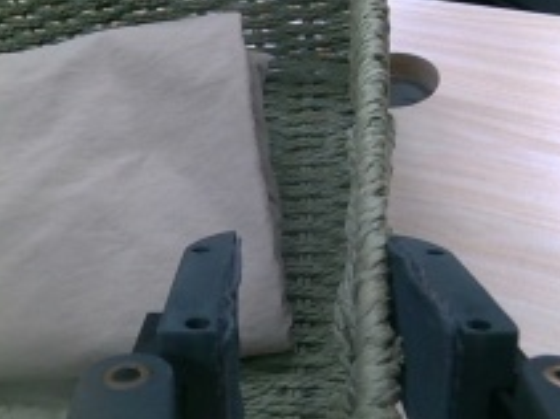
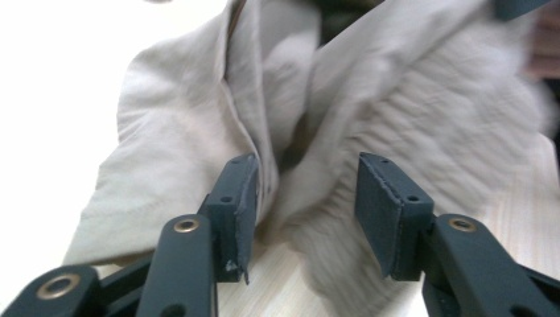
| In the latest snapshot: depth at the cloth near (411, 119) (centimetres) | 10.1 |
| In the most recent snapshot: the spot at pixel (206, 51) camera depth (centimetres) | 13.5 |
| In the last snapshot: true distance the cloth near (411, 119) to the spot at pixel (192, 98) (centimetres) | 9.1 |
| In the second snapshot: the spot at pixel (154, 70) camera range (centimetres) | 14.1 |
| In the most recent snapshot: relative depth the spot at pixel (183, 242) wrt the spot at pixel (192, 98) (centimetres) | -6.6 |
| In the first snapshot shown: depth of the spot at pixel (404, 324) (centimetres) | 9.3 |
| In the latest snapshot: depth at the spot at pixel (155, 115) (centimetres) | 12.6 |
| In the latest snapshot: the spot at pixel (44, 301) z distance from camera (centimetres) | 5.0 |
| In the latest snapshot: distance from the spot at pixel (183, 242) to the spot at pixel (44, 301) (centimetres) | 2.5 |
